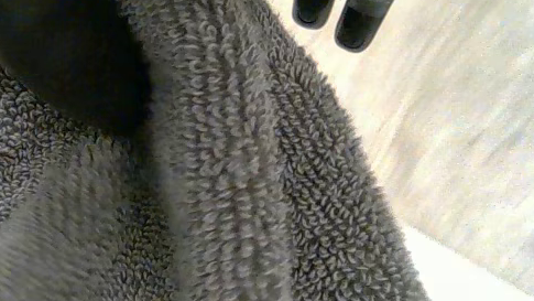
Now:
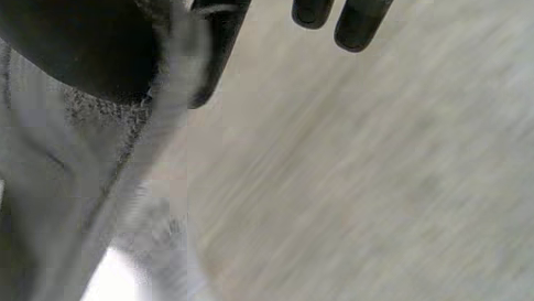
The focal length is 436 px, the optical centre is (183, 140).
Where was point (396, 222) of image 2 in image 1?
out of view
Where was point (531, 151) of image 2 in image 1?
out of view
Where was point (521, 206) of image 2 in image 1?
out of view
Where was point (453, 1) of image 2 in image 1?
out of view
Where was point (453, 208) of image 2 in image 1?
out of view
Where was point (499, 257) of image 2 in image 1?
out of view
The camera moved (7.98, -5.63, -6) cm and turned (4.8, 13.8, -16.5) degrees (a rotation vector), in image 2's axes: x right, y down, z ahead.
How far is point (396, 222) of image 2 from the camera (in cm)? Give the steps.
In image 1: out of view, so can't triangulate
Depth ≈ 59.1 cm
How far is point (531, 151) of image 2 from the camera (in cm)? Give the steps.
In image 1: out of view, so can't triangulate
Depth ≈ 53.9 cm
